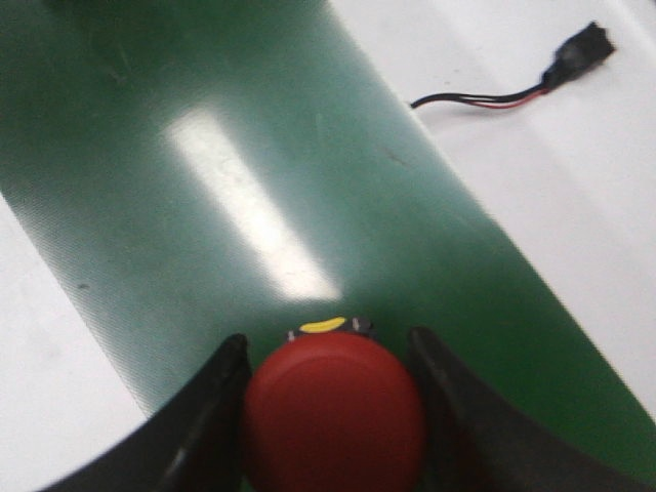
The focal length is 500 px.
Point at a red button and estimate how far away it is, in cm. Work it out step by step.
Pixel: (333, 422)
Opposite edges: (244, 412), (422, 412)
Size in pixels = 422 - 244 = 178 px
Physical size ≈ 3.3 cm
Depth = focal length * physical size / size in pixels = 500 * 3.3 / 178 = 9.3 cm
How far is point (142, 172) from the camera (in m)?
0.197
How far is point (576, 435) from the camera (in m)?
0.184
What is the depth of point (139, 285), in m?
0.191
